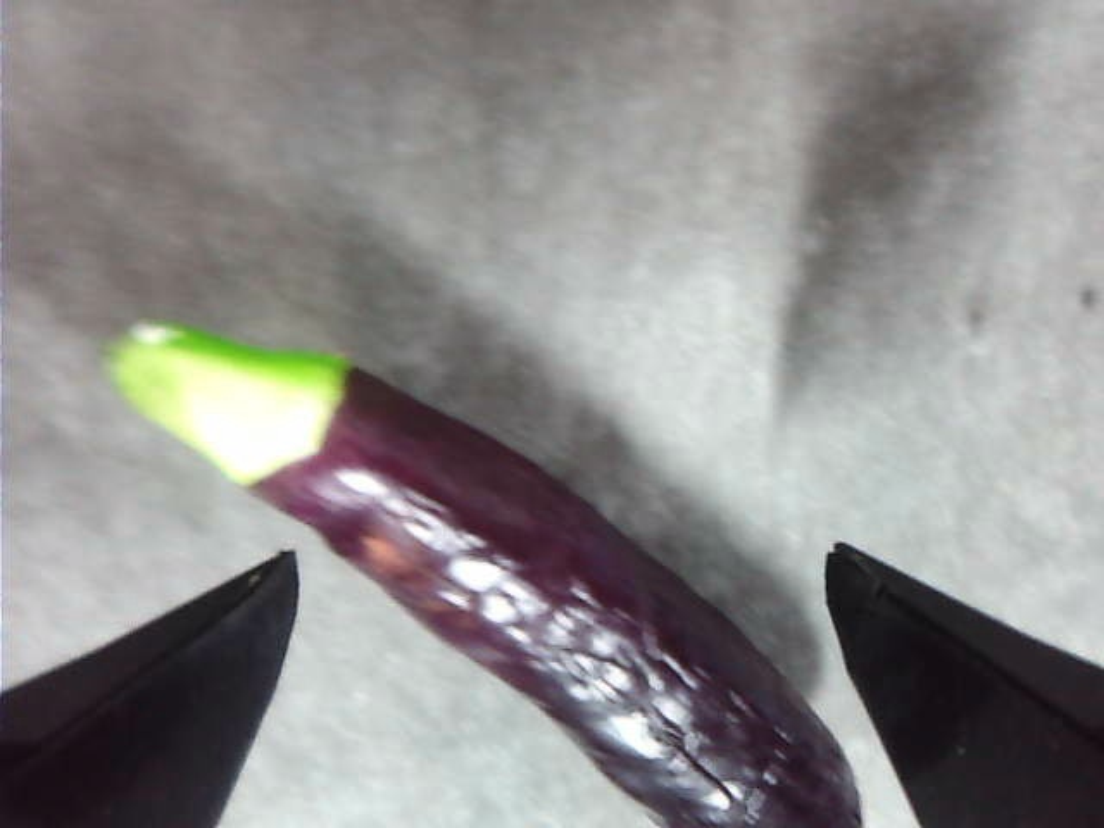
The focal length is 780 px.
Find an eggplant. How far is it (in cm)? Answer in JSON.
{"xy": [552, 623], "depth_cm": 13.5}
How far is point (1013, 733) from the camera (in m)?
0.087
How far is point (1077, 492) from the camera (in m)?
0.185
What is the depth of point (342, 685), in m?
0.172
